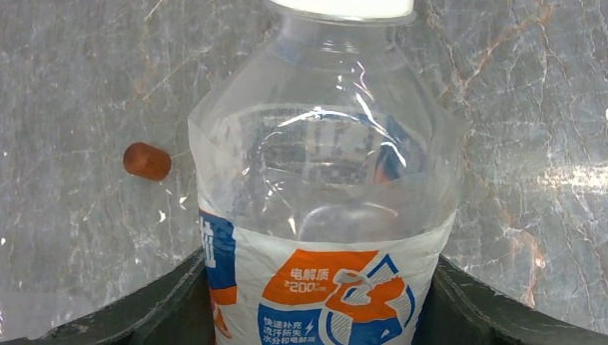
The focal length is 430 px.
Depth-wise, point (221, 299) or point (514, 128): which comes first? point (221, 299)
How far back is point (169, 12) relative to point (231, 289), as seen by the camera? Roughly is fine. 0.35 meters
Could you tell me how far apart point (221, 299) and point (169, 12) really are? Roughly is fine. 0.41 meters
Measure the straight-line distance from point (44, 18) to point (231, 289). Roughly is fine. 0.54 meters
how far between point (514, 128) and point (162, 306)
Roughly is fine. 0.28 meters
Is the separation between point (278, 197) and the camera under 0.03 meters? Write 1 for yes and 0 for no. 0
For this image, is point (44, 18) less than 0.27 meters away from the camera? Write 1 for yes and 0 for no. 0
